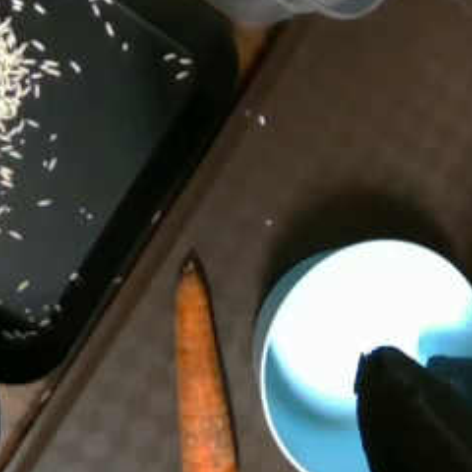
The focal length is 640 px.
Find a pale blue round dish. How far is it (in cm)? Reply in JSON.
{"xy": [374, 294], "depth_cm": 33.5}
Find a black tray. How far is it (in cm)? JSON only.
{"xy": [134, 118], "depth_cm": 32.2}
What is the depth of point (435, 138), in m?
0.360
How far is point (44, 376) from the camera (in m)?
0.294
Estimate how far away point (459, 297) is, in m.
0.324
